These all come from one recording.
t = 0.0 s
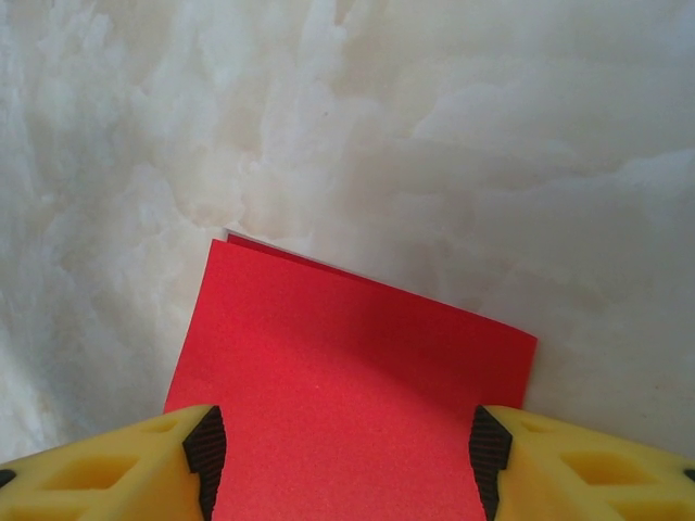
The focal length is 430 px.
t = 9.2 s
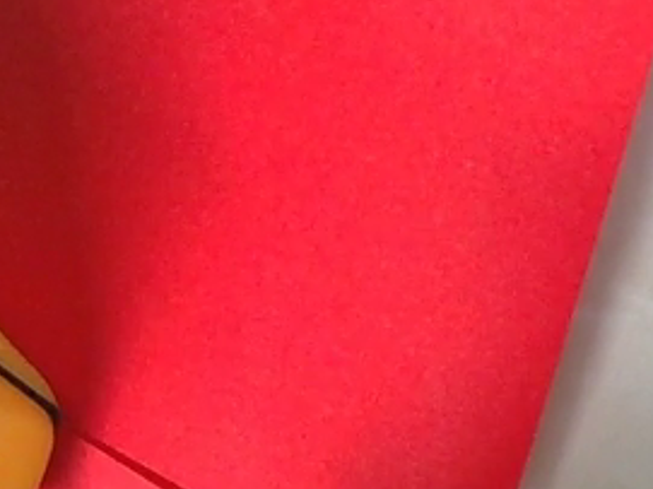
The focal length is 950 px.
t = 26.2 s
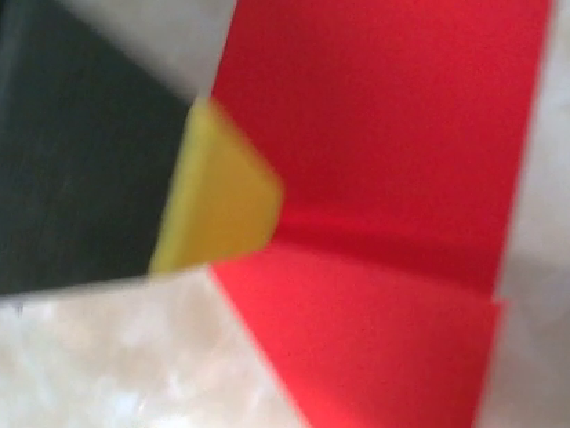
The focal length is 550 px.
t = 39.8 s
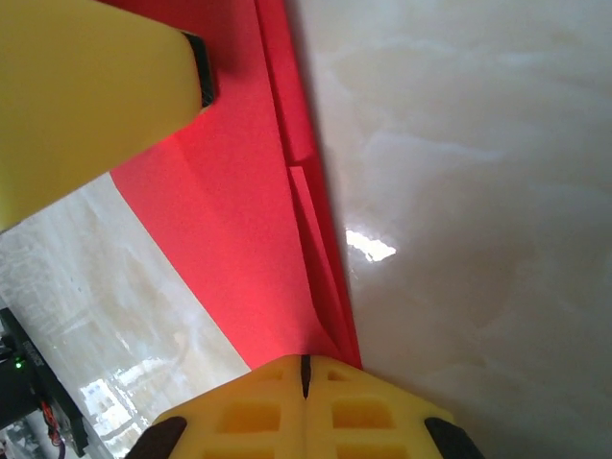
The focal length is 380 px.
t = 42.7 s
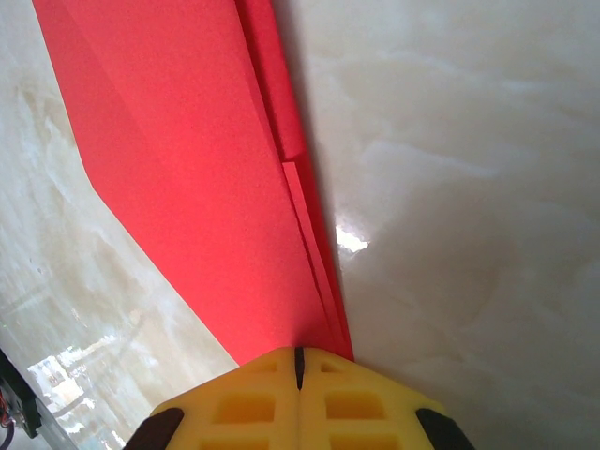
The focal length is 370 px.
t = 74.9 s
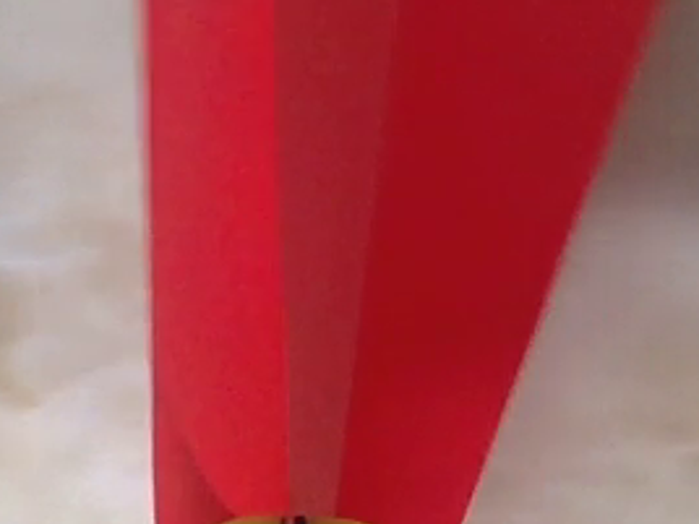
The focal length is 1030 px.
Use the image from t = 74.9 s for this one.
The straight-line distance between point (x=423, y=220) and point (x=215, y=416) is 2 inches.
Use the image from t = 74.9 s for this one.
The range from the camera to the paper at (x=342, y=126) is 7 inches.
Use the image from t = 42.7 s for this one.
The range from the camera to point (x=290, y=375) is 3 inches.
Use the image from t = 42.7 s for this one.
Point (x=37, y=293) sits 9 inches from the camera.
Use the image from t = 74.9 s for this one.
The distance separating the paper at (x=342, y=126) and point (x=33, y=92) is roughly 3 inches.
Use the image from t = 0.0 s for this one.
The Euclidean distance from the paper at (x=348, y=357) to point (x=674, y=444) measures 3 inches.
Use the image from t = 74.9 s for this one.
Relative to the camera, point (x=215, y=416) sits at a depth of 8 inches.
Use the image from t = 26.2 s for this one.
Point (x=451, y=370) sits 6 inches from the camera.
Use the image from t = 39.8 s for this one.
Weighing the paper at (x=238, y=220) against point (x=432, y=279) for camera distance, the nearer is point (x=432, y=279).
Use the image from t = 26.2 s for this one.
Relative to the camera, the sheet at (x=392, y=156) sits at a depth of 7 inches.
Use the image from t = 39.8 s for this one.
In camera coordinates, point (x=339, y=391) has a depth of 3 inches.
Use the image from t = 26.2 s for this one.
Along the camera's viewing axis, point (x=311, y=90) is 8 inches out.
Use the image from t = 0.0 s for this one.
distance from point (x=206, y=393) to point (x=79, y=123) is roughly 5 inches
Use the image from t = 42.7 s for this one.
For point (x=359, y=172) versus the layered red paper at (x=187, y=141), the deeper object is the layered red paper at (x=187, y=141).
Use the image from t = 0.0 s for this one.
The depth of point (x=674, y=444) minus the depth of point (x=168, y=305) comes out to -3 inches.
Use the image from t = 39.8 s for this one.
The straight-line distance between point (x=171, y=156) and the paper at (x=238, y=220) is 1 inch.
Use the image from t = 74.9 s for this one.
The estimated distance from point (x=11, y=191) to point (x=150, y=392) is 2 inches.
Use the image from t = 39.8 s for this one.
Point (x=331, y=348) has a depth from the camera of 3 inches.
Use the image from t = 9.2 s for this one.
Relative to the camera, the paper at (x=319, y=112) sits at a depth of 4 inches.
